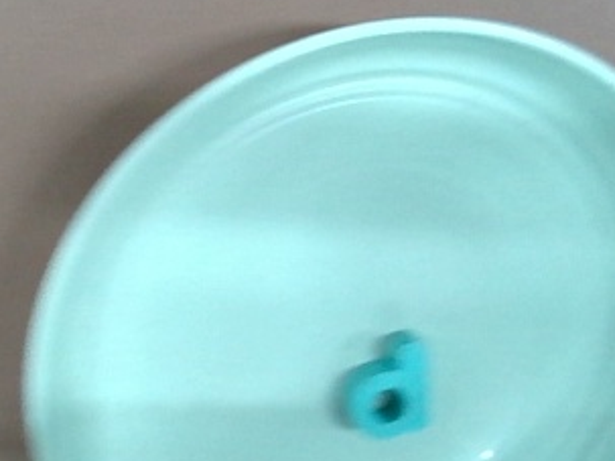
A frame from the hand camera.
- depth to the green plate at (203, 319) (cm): 22.1
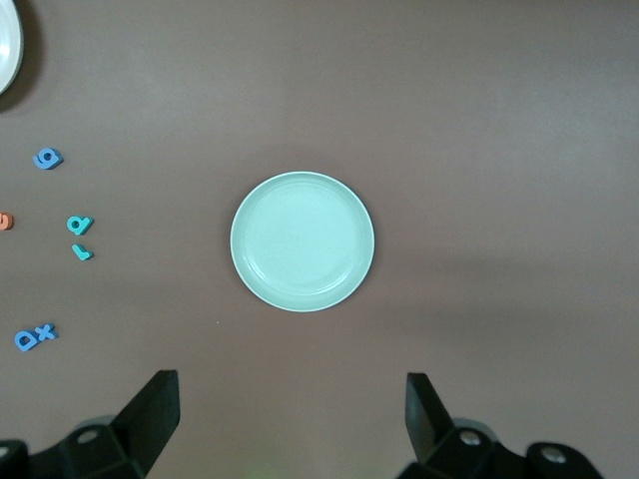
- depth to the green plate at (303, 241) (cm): 55.4
